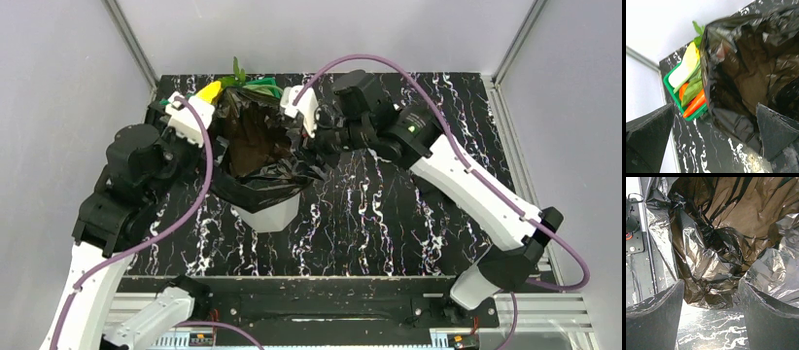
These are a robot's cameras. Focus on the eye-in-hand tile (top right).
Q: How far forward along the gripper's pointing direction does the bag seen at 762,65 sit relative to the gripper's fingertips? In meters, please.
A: 0.189
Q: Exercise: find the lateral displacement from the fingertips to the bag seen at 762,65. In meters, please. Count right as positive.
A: 0.116
